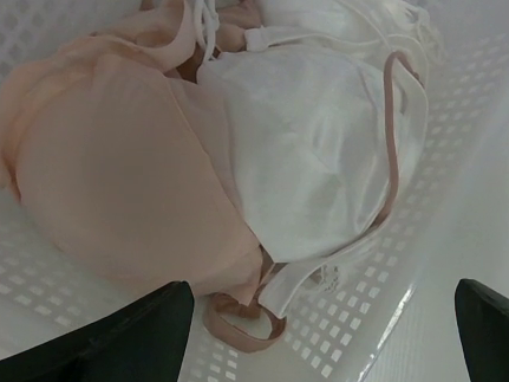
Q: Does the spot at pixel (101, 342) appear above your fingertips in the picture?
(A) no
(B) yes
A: A
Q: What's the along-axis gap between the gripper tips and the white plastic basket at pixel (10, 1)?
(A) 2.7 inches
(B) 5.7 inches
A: B
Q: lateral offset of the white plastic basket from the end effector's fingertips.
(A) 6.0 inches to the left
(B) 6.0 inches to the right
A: A
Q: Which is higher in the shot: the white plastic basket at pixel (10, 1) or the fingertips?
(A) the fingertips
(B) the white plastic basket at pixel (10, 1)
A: B
